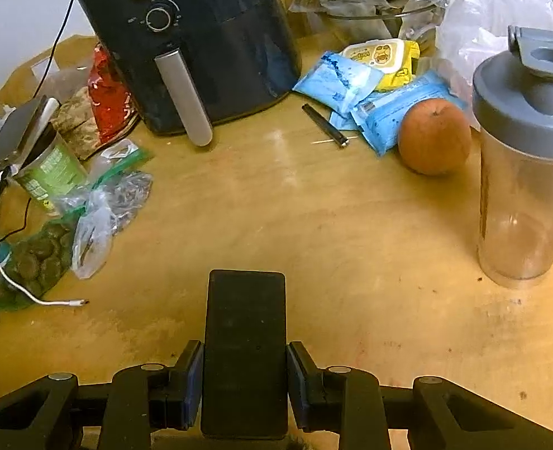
Give the range difference of the black air fryer located at (194, 24) relative to the flat black phone located at (246, 354). Measure in metres. Number only. -> 0.343
Depth of the round wooden table located at (362, 265) from the viewer (metres)? Number only. -> 0.373
Please report how much more distance separates the camera from the black pen located at (325, 125) than from the orange located at (434, 136). Measure in metres. Number only. -> 0.131
Of pixel (6, 212) and pixel (227, 242), which has the smaller depth? -> pixel (227, 242)
Tell me how far it is between the orange located at (434, 136) and the black air fryer located at (194, 24). Measure in metres. Number only. -> 0.315
distance camera pixel (217, 374)
Measure in metres. Number only. -> 0.128
The round wooden table located at (362, 265) and the flat black phone located at (246, 354): distance (metres)? Number only. -> 0.255
